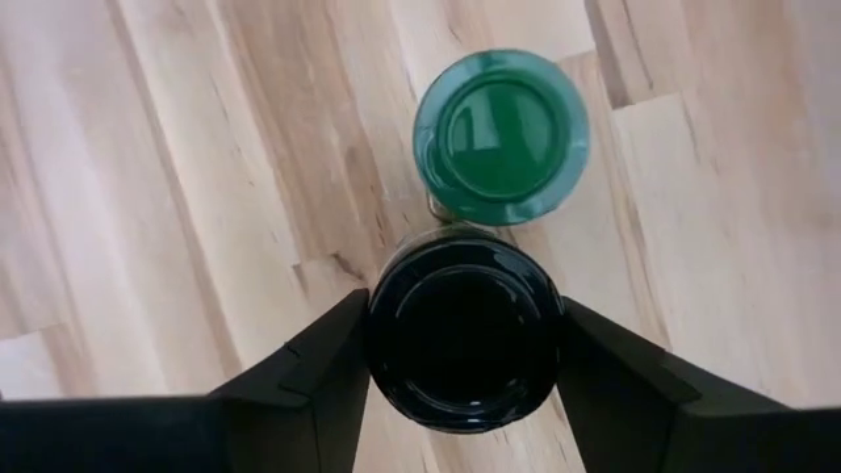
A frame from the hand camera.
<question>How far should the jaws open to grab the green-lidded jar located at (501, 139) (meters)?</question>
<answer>about 0.044 meters</answer>
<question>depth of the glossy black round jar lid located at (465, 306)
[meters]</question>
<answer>about 0.091 meters</answer>
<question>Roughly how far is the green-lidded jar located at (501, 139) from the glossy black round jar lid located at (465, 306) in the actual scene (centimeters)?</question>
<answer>about 4.4 centimeters</answer>
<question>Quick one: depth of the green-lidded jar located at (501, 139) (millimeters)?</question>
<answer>about 108 millimeters</answer>
